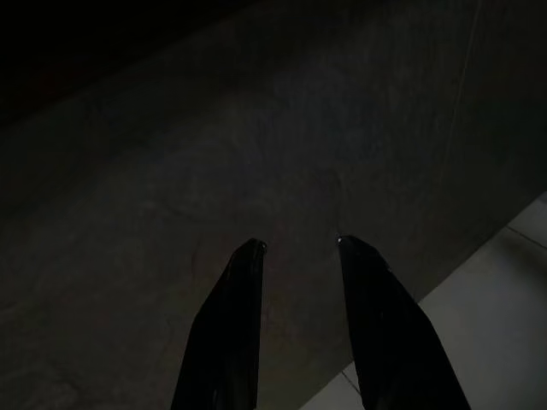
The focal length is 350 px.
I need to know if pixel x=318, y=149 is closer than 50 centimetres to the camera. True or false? true
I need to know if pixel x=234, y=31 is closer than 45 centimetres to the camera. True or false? true
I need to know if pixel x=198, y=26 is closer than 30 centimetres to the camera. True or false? true
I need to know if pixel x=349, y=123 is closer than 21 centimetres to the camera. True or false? false
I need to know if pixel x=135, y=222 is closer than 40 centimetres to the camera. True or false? true
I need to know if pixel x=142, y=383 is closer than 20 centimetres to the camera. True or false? false
